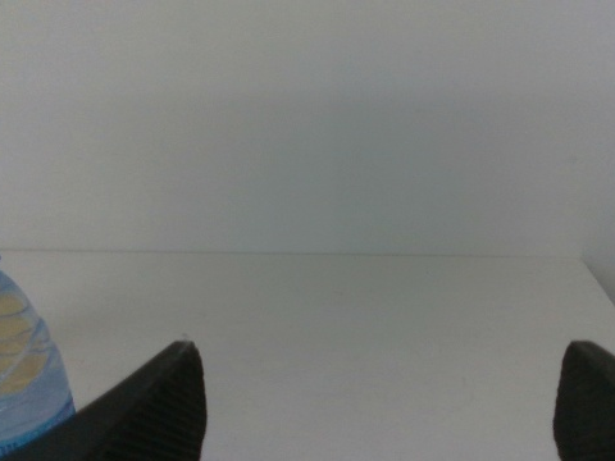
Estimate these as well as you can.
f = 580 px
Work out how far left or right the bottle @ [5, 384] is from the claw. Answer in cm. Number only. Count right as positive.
-17.1
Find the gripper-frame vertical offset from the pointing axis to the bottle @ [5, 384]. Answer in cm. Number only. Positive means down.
+9.4
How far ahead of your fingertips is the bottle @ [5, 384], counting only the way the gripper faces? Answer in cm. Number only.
13.3
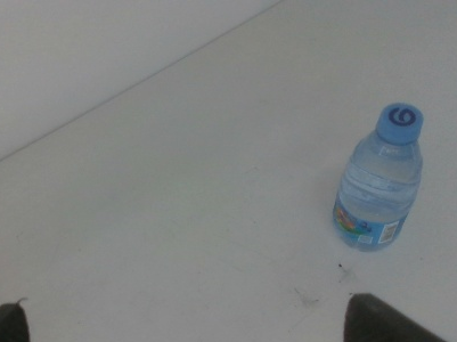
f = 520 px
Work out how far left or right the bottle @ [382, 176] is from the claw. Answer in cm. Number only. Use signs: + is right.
+17.4
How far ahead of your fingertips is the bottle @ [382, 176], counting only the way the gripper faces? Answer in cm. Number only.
31.0
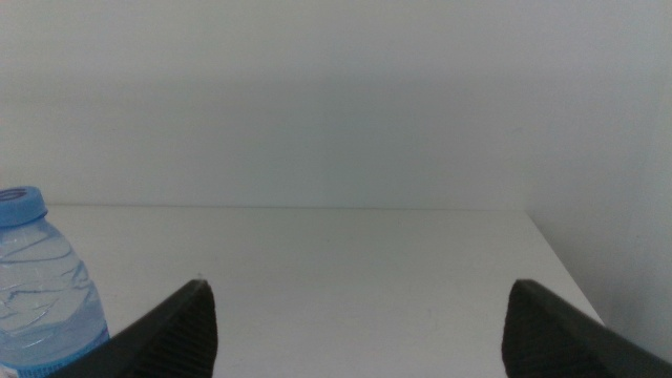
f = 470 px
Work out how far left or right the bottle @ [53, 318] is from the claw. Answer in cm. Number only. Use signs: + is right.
-17.1
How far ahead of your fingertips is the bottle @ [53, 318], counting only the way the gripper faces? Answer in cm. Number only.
13.1
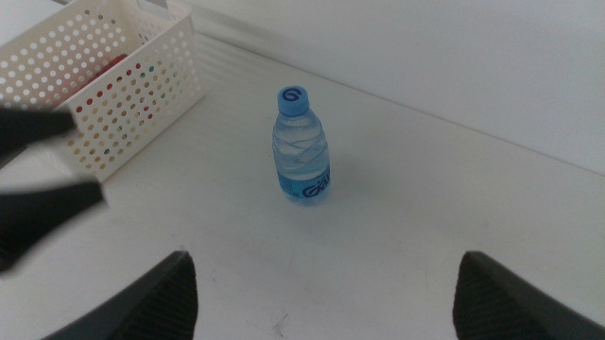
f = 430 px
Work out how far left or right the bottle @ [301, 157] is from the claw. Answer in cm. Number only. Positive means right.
-1.0
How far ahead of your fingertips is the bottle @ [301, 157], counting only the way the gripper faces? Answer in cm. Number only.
34.8
